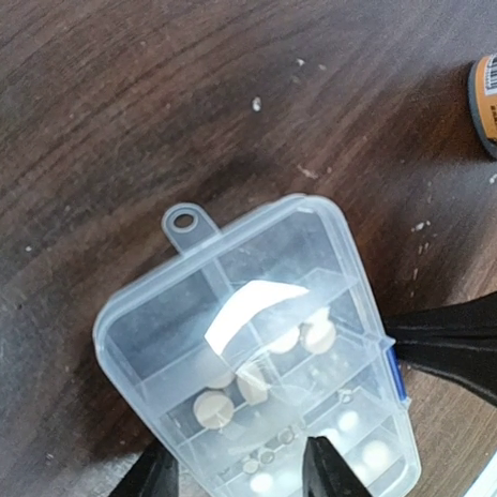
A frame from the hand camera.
**Question:** In the gripper's frame, what is the left/right and up/down move toward the pill box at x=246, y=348, in centimeters?
**Answer:** 0.1 right; 2.7 up

**Question:** Determine the axial distance between the fingertips and the pill box. Use centimeters. Just the number.
**Answer:** 1.6

